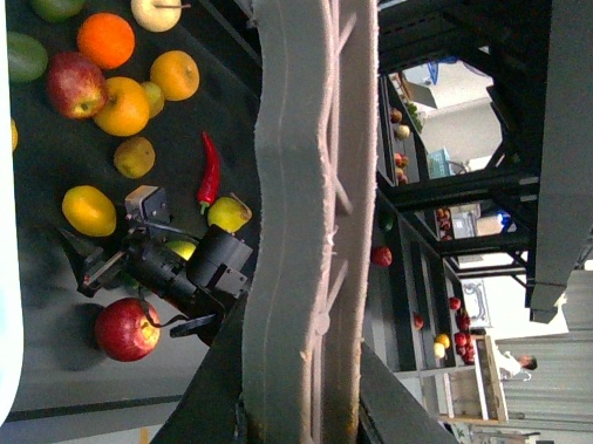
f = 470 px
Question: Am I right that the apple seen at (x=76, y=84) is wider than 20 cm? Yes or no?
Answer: No

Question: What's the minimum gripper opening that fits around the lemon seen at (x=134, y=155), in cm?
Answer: 6.2 cm

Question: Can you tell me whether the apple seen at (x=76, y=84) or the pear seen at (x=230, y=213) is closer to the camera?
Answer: The apple

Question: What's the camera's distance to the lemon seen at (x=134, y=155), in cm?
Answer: 67.0 cm

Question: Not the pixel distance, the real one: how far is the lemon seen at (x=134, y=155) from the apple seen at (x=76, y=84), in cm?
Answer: 13.3 cm

